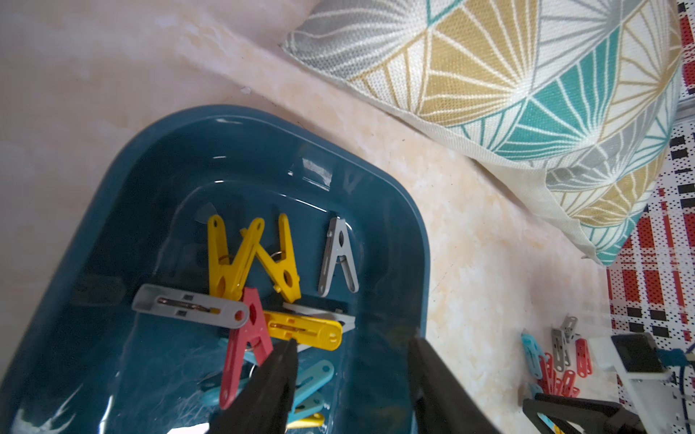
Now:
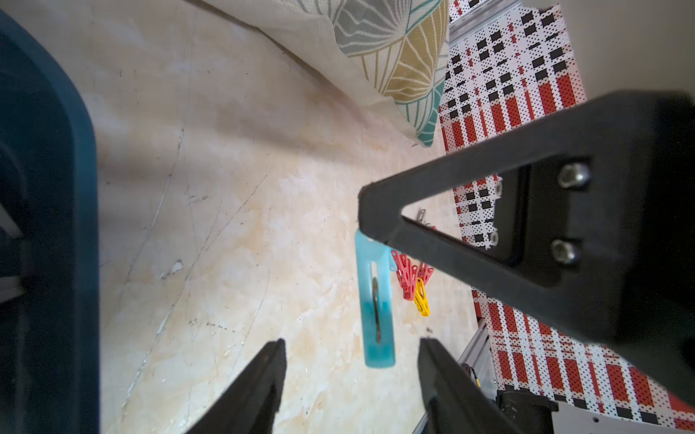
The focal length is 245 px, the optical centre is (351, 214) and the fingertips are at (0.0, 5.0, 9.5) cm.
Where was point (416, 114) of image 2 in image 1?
[601, 237]
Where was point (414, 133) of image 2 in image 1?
[592, 250]
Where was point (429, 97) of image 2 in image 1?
[622, 225]
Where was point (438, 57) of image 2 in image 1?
[643, 194]
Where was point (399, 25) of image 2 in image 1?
[612, 176]
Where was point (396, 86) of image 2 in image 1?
[588, 214]
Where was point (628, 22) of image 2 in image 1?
out of view
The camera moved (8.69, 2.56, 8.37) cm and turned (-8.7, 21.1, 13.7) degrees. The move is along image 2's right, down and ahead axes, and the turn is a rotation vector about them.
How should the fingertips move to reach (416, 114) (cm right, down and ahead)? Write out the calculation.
In image 1: (601, 237)
Lens distortion: small, but non-square pixels can throw off triangulation
Depth ≈ 27.2 cm
Right of the camera ≈ 7.2 cm
Down from the camera ≈ -10.4 cm
From the fingertips = (right, down, depth) − fingertips = (7.2, -10.4, 27.2) − (0.0, 5.0, 9.5) = (7.2, -15.4, 17.7) cm
Between the fingers? no
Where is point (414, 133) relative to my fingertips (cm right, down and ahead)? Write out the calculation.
In image 1: (592, 250)
Lens distortion: small
Without the rotation = (592, 250) rotated by (8.7, -21.1, -13.7) degrees = (456, 173)
Shift in x = 456 − 414 = 42 px
Pixels from centre = 456 − 351 = 105 px
Depth = (focal length × move right − pixels from centre × move ahead) / shift = (245 × 8.69 − 105 × 8.37) / 42 = (2129.05 − 878.85) / 42 = 1250.2 / 42 = 29.8 cm
Right of the camera ≈ 7.7 cm
Down from the camera ≈ -9.2 cm
From the fingertips = (right, down, depth) − fingertips = (7.7, -9.2, 29.8) − (0.0, 5.0, 9.5) = (7.7, -14.2, 20.3) cm
Between the fingers? no
